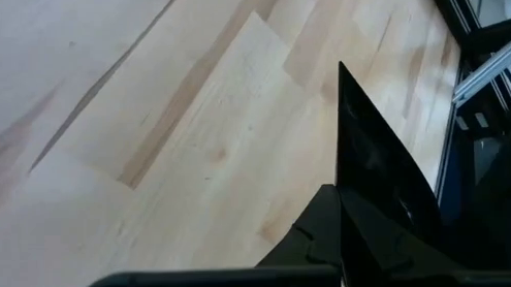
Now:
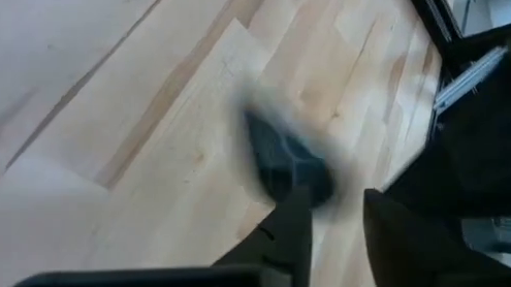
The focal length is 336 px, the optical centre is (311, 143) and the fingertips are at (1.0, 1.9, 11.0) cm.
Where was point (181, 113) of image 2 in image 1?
[202, 108]
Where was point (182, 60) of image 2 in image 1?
[201, 55]
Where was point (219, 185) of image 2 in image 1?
[241, 181]
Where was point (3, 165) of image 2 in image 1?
[29, 164]
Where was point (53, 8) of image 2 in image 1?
[71, 5]
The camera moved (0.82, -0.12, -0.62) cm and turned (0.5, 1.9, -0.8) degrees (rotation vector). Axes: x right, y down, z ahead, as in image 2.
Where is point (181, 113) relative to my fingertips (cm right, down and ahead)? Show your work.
Match in image 1: (202, 108)
Lens distortion: small
With the camera's turn undone = (202, 108) rotated by (-0.5, -1.9, 0.8) degrees = (190, 109)
Shift in x = 190 - 181 = 9 px, too small to triangulate
Depth ≈ 22.1 cm
Right of the camera = (x - centre x) * depth / focal length = (181 - 311) * 22.1 / 336 = -8.6 cm
Down from the camera = (y - centre y) * depth / focal length = (113 - 143) * 22.1 / 336 = -2.0 cm
Offset = (right, down, depth) - fingertips = (-8.6, -2.0, 22.1) - (1.0, 1.9, 11.0) = (-9.6, -3.9, 11.1) cm
Is that point where the fingertips would close? no
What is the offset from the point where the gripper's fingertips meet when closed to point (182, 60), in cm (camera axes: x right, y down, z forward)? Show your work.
Match in image 1: (201, 55)
Lens distortion: small
With the camera's turn undone = (201, 55) rotated by (-0.5, -1.9, 0.8) degrees = (190, 56)
Shift in x = 190 - 182 = 8 px, too small to triangulate
Depth ≈ 22.4 cm
Right of the camera = (x - centre x) * depth / focal length = (182 - 311) * 22.4 / 336 = -8.6 cm
Down from the camera = (y - centre y) * depth / focal length = (60 - 143) * 22.4 / 336 = -5.5 cm
Offset = (right, down, depth) - fingertips = (-8.6, -5.5, 22.4) - (1.0, 1.9, 11.0) = (-9.6, -7.4, 11.4) cm
Is that point where the fingertips would close? no
